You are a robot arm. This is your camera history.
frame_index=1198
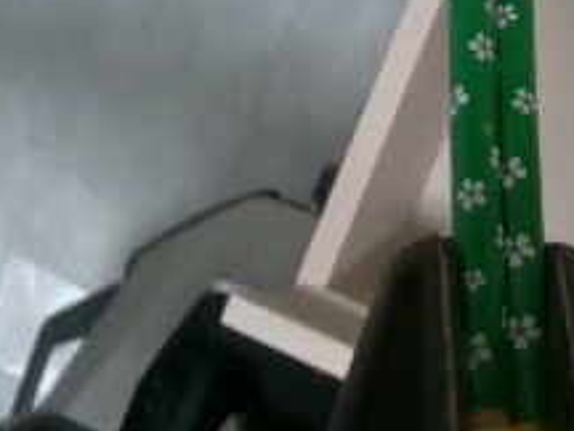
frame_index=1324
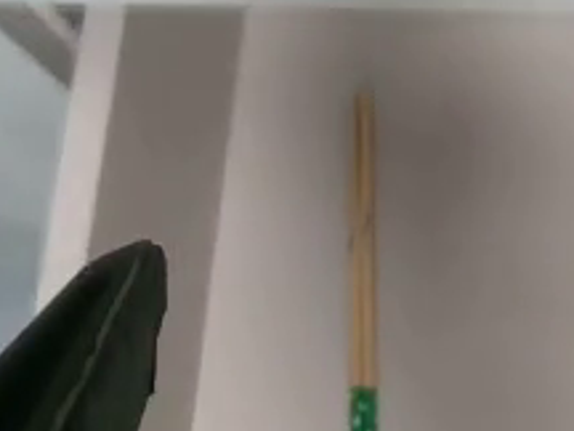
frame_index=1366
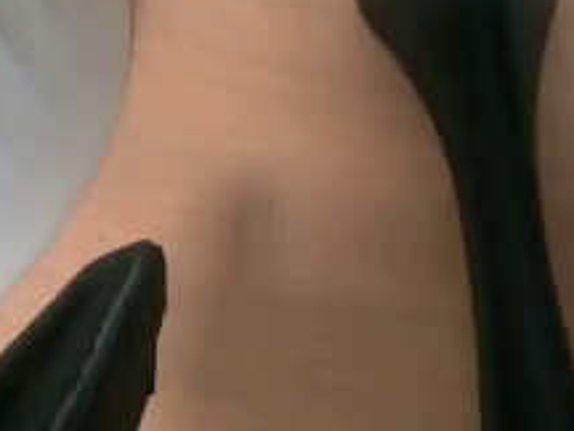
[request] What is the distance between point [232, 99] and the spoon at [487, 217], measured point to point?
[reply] 7.4 cm.
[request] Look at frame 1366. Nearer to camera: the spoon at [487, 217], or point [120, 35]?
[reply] The spoon at [487, 217].
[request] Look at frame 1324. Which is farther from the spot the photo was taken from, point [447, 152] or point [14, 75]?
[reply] Point [447, 152].
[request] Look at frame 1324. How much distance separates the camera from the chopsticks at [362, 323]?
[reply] 45.7 cm.
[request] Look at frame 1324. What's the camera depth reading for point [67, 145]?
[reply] 37.0 cm.
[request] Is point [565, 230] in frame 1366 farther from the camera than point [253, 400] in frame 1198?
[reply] No.
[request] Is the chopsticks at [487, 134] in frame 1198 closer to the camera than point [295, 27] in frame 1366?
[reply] Yes.
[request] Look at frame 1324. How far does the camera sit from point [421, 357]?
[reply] 44.6 cm.
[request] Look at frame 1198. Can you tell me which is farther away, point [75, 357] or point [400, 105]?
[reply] Point [75, 357].
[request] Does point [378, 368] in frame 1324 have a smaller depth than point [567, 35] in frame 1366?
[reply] No.
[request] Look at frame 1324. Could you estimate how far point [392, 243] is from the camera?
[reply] 46.1 cm.
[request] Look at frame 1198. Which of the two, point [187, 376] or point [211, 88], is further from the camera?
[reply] Point [211, 88].
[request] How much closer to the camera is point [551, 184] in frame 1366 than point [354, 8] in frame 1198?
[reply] 84.3 cm.
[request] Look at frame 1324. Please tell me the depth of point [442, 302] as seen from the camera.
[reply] 44.8 cm.
